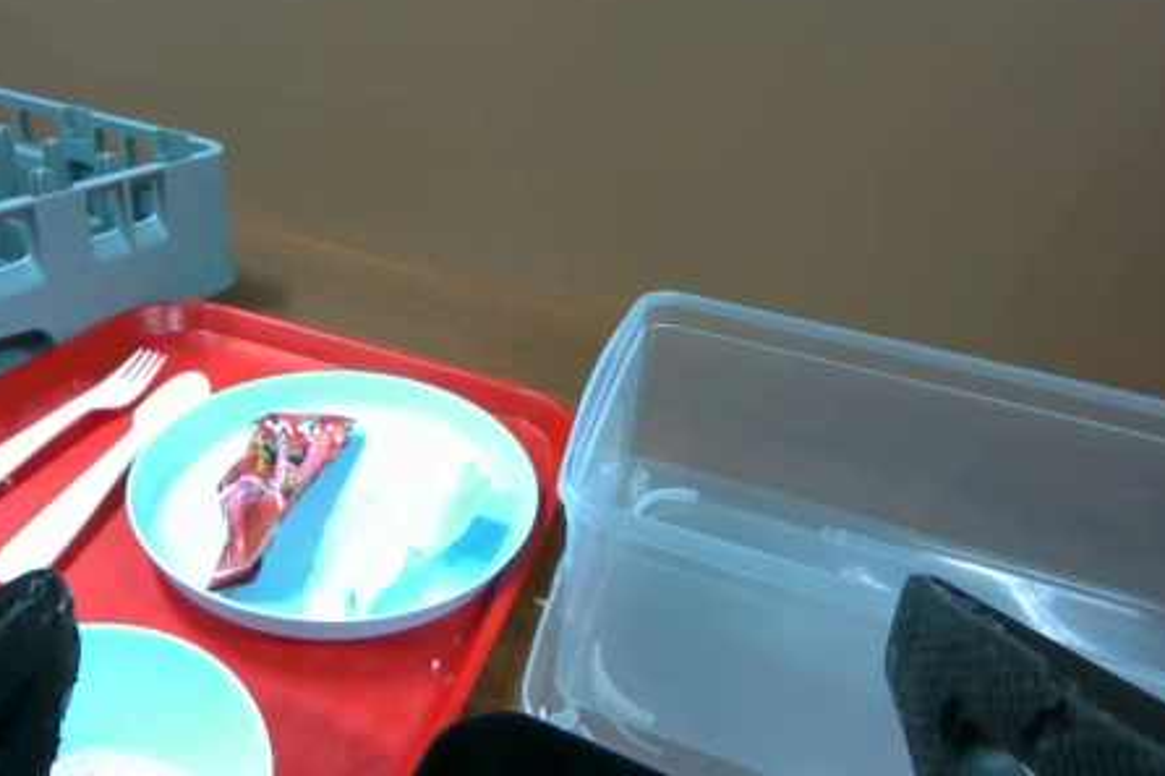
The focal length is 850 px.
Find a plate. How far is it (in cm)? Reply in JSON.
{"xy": [419, 421], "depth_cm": 45.8}
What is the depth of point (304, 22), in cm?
65.1
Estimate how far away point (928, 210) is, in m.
0.532
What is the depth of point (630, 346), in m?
0.358
